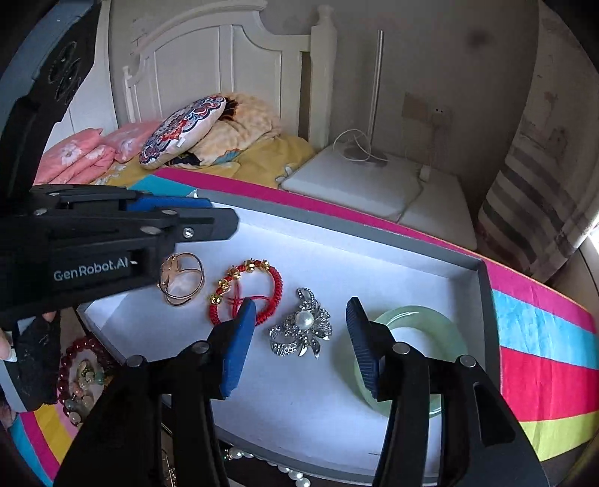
1. Guess how far the spot at (356, 202) is from the lens. Use m.
about 0.538 m
2. Between the spot at (362, 299) and the spot at (129, 193), which is further from where the shot was taken?
the spot at (362, 299)
3. depth of the spot at (261, 407)
Use m.
about 0.110 m
